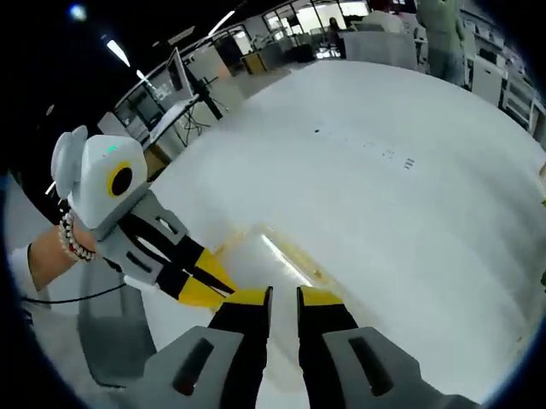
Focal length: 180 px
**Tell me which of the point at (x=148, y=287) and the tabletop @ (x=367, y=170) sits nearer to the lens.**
The point at (x=148, y=287).

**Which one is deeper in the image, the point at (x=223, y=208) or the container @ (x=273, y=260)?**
The point at (x=223, y=208).

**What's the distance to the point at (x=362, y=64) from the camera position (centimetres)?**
57.5 cm.

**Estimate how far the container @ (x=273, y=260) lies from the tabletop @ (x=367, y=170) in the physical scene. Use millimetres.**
205 mm.

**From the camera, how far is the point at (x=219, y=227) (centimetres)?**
32.4 cm.

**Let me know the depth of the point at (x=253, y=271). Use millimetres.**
251 mm.

